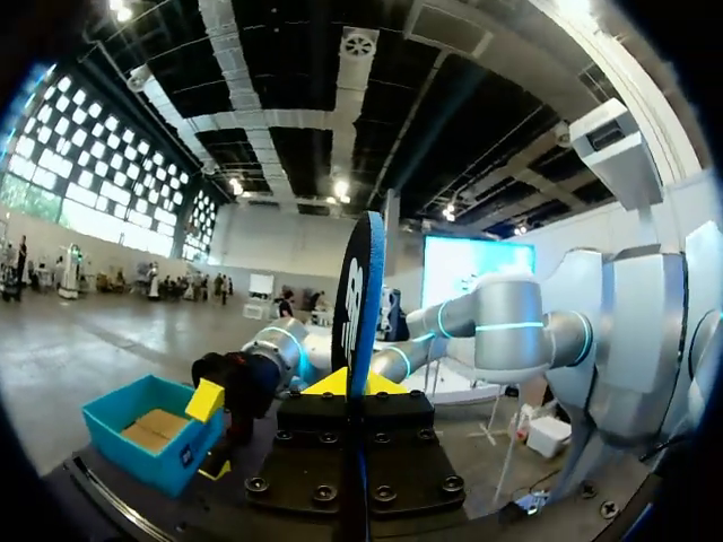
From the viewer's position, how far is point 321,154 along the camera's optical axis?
6127 millimetres

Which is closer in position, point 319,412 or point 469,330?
point 319,412

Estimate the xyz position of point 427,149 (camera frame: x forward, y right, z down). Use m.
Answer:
(5.184, 1.692, -3.166)

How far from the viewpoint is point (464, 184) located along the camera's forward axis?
20.869 ft

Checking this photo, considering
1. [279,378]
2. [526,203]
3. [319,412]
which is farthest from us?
[526,203]

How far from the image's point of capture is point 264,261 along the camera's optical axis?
7821mm

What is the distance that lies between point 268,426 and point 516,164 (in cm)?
690.5

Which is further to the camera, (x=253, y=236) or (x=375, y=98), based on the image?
(x=253, y=236)

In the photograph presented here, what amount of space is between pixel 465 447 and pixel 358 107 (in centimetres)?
588.2

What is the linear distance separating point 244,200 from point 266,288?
12.144 feet

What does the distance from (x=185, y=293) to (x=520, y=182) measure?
11034 mm

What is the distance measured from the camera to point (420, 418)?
0.071 meters

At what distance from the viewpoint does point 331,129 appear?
16.250 feet

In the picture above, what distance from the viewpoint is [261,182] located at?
24.752 feet

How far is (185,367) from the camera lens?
2.539m

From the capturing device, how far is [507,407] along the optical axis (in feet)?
7.347

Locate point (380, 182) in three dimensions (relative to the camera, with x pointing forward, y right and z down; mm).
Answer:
(7033, 641, -2943)

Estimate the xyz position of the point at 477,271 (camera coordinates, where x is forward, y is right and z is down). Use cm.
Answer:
(181.5, 97.5, -4.3)

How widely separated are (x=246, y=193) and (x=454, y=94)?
766.2 cm

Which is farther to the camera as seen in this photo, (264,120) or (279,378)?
(264,120)

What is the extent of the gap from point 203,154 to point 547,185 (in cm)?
1041.1

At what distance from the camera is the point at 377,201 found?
7.948 m

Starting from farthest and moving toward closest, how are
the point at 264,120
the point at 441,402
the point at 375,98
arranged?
the point at 264,120, the point at 375,98, the point at 441,402
